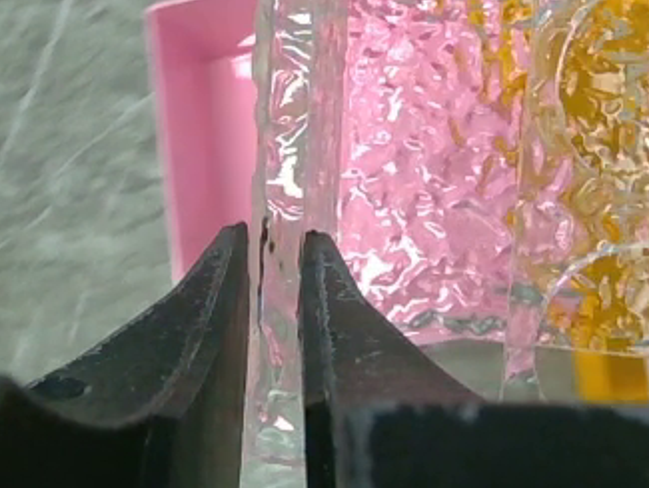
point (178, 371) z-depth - 0.084 m.
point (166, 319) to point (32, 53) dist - 0.389 m.
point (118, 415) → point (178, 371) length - 0.016 m.
